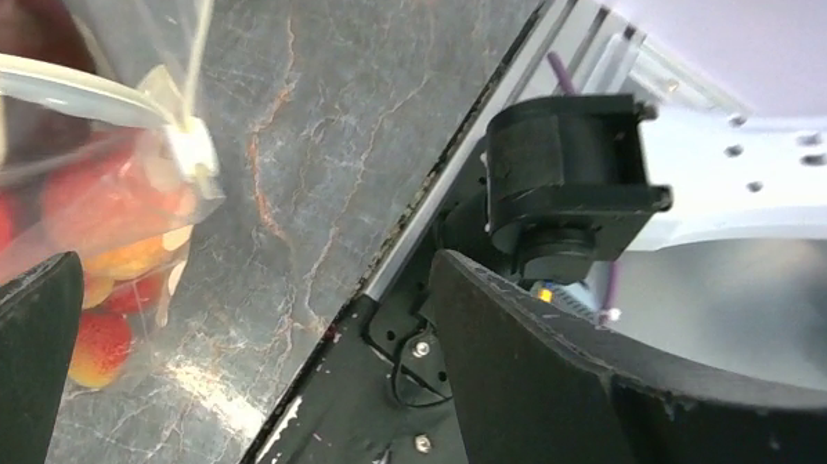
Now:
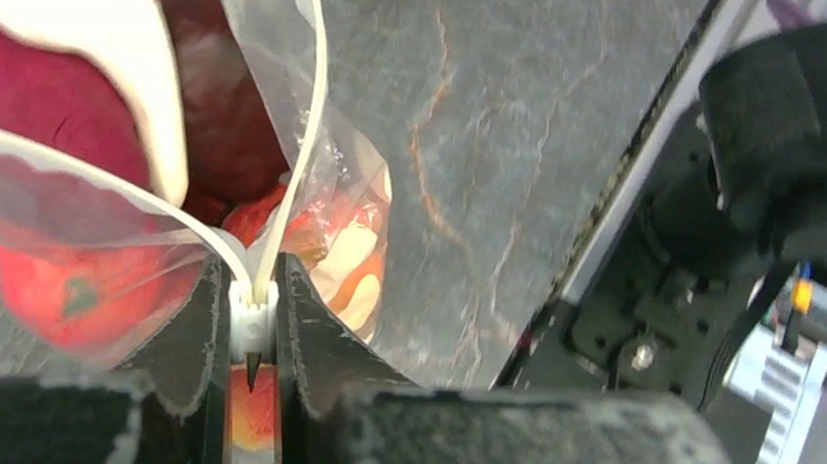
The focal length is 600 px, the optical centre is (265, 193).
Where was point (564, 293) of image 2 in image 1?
[368, 290]
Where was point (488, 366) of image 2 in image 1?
[298, 354]
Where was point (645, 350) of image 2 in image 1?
[423, 344]
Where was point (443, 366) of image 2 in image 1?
[258, 353]
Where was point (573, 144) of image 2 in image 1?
[390, 159]
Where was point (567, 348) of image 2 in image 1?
[364, 340]
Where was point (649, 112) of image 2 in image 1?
[455, 136]
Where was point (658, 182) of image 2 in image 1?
[453, 200]
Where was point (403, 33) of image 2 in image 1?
[255, 36]
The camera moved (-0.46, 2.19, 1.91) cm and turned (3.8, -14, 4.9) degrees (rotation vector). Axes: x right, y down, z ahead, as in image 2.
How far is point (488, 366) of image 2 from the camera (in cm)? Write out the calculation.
In image 1: (298, 354)
Lens distortion: small
With the camera's turn undone = (298, 354) rotated by (-3.8, 14, -4.9) degrees = (469, 396)
Parallax in y = 396 - 366 = 30 px
Pixels from centre = 396 - 193 = 203 px
Depth = (focal length * move down - pixels from centre * move ahead) / parallax = (600 * 2.19 - 203 * 1.91) / 30 = (1314 - 387.73) / 30 = 926.27 / 30 = 30.9 cm
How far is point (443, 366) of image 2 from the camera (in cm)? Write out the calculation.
In image 1: (258, 353)
Lens distortion: small
With the camera's turn undone = (258, 353) rotated by (-3.8, 14, -4.9) degrees = (425, 396)
Parallax in y = 396 - 366 = 30 px
Pixels from centre = 396 - 193 = 203 px
Depth = (focal length * move down - pixels from centre * move ahead) / parallax = (600 * 2.19 - 203 * 1.91) / 30 = (1314 - 387.73) / 30 = 926.27 / 30 = 30.9 cm
